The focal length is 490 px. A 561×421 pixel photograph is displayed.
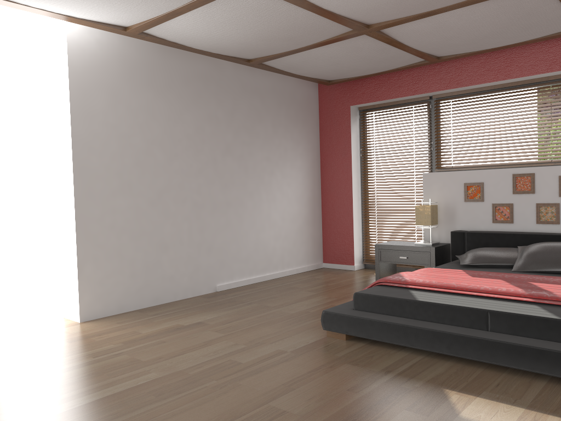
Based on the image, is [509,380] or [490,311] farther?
[490,311]

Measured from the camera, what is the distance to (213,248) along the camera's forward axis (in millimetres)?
5124

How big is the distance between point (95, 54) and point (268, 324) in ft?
8.83

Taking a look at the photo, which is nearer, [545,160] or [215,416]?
[215,416]

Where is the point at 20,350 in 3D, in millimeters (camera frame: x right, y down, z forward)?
(-1792, 961, 3349)

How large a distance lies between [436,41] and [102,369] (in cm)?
378

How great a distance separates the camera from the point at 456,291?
3.26m

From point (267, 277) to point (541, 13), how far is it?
3.73 m

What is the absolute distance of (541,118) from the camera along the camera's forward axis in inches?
194

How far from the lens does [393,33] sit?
4205mm

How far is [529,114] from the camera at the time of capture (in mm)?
4975

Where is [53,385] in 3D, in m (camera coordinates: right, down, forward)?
(-1.25, 0.97, 2.69)

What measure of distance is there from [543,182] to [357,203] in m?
2.24

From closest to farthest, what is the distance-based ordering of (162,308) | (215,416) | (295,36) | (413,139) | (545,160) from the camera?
(215,416) → (295,36) → (162,308) → (545,160) → (413,139)

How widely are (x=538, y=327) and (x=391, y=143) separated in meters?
3.74

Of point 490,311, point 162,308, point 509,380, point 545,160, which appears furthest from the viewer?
point 545,160

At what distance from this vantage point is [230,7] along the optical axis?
3.47 meters

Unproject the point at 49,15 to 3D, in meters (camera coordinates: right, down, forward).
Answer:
(-1.68, -1.41, 3.52)

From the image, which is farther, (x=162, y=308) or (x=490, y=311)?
(x=162, y=308)

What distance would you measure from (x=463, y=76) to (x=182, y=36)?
119 inches

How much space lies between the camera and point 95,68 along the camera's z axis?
13.6 ft

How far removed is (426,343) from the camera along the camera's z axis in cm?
291

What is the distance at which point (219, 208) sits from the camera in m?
5.19
